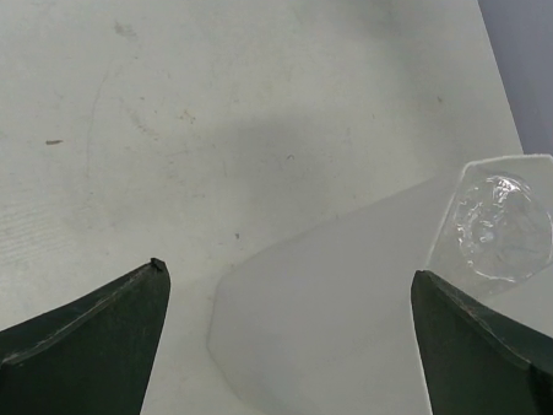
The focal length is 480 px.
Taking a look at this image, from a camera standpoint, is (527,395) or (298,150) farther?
(298,150)

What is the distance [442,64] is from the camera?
28.23 inches

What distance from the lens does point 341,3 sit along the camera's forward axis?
624 millimetres

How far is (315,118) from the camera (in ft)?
1.867

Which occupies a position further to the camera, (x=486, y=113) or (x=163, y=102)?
(x=486, y=113)

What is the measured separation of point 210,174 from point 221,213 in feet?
0.129

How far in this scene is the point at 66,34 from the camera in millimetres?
436

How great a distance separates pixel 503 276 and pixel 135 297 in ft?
0.503

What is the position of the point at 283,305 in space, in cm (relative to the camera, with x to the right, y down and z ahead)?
(0.5, 6.6, 32.4)

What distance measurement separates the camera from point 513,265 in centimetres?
20.1

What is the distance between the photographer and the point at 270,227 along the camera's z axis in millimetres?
511

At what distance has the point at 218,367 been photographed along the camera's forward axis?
452 millimetres

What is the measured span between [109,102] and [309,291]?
268 millimetres

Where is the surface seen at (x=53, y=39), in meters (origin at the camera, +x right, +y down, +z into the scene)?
(-0.192, -0.144, 0.429)

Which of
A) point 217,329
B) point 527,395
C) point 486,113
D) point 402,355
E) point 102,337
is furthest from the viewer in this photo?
point 486,113

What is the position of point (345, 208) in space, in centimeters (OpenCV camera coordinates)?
(8.2, 0.1, 56.9)

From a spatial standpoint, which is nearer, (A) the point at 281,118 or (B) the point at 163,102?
(B) the point at 163,102

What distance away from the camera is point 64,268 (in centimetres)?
40.2

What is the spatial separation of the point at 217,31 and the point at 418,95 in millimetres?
307

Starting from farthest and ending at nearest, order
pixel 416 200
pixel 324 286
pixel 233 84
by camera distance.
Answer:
1. pixel 233 84
2. pixel 324 286
3. pixel 416 200

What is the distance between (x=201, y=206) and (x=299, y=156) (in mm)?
136

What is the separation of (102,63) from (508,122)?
0.641 meters

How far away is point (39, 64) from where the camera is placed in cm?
42.0
